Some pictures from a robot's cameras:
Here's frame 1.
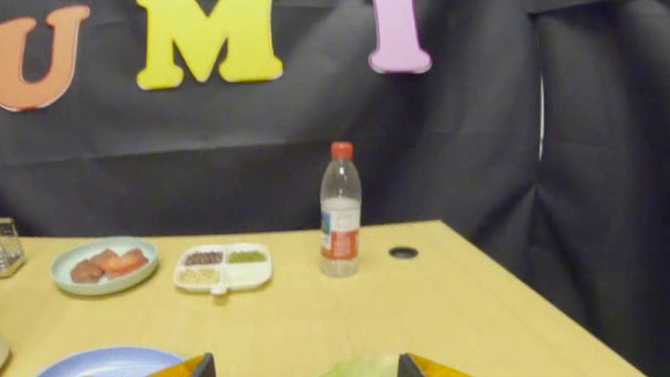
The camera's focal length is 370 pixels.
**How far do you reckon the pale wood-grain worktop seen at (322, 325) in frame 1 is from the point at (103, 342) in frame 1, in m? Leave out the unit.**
0.287

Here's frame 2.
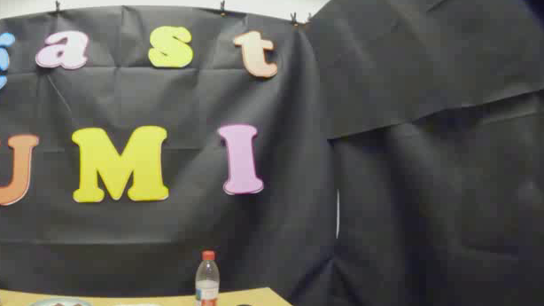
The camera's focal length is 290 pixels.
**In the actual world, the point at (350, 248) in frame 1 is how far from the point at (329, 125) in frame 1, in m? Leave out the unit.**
0.429

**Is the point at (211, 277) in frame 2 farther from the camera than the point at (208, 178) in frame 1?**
no

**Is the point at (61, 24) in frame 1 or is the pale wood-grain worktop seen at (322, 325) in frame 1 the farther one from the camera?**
point at (61, 24) in frame 1

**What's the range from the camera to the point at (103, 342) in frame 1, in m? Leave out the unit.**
0.357

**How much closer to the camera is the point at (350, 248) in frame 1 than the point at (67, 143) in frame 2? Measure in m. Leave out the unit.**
0.275

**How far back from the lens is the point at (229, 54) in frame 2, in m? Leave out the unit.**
1.232

